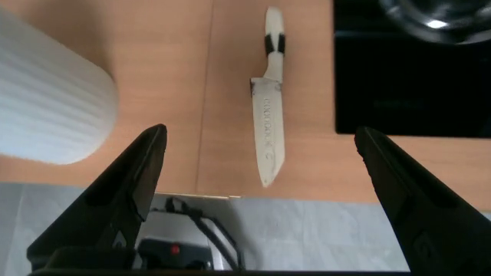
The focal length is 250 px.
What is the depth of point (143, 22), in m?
0.427
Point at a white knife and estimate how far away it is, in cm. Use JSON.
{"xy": [270, 115], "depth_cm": 35.7}
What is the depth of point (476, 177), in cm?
33.2
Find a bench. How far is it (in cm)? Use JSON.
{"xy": [161, 46], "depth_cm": 41.3}
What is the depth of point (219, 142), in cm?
36.8
